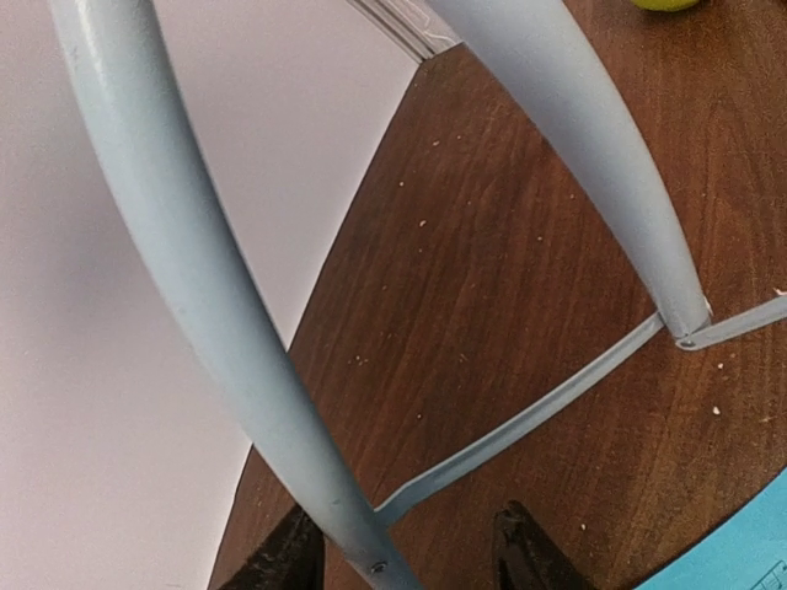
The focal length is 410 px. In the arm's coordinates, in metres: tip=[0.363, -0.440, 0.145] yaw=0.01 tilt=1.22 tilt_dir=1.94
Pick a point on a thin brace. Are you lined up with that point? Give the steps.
Thin brace: at (529, 418)
Going straight down, the gripper lands at: (593, 533)
Error right in the picture ~ -0.022 m
Error up in the picture ~ 0.067 m
Picture right, in the arm's axes = (cos(yaw), sin(yaw)) = (cos(0.01), sin(0.01)) = (1.000, 0.010)
Picture up, in the arm's axes = (-sin(yaw), cos(yaw)) = (-0.010, 1.000)
Move = error right * picture right + error up * picture up = -0.022 * (1.000, 0.010) + 0.067 * (-0.010, 1.000) = (-0.023, 0.067) m
Goal = tip + move = (0.363, -0.440) + (-0.023, 0.067) = (0.340, -0.373) m
Length of the move = sqrt((-0.023)**2 + 0.067**2) = 0.071 m
Lined up (within 0.02 m)? 0.071 >= 0.02, so no
